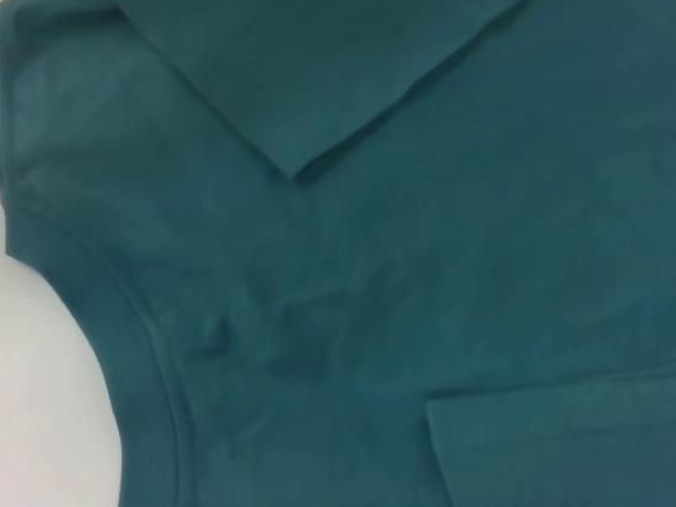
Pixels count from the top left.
Pixel [519, 416] — depth?
1. 11.9 centimeters
2. 19.2 centimeters
3. 31.0 centimeters

3. 31.0 centimeters

Report the depth value at pixel [448, 309].
1. 20.6 centimeters
2. 33.2 centimeters
3. 12.8 centimeters

2. 33.2 centimeters

Now find how far pixel [163, 488] is from pixel [237, 451].
1. 3.1 centimeters
2. 1.2 centimeters
3. 2.0 centimeters
4. 5.0 centimeters

1. 3.1 centimeters

